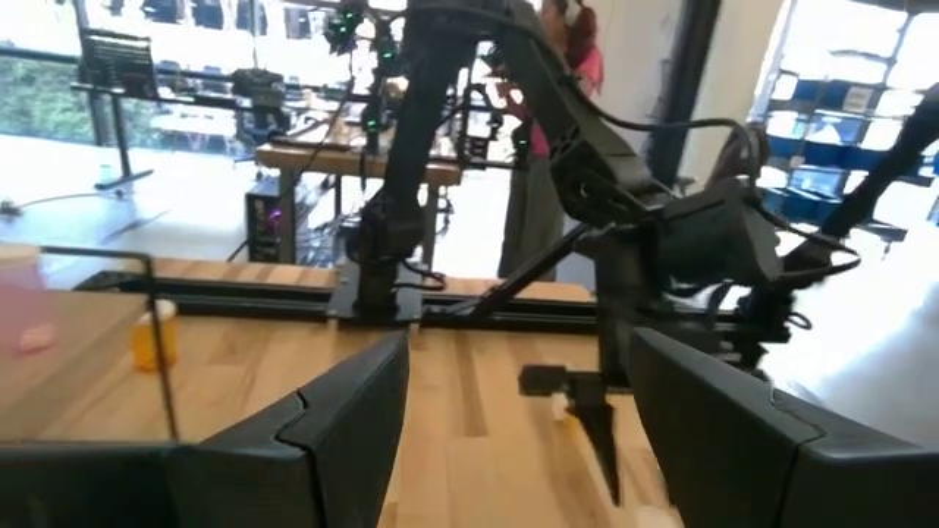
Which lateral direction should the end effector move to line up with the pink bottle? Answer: left
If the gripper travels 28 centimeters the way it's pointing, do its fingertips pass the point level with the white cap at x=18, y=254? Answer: yes
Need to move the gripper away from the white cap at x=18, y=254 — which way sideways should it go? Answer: right
